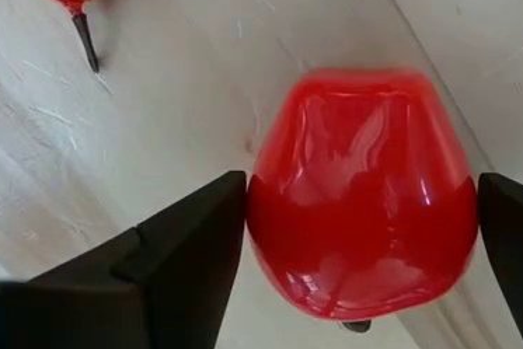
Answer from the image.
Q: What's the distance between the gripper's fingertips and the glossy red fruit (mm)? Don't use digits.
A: seventeen millimetres
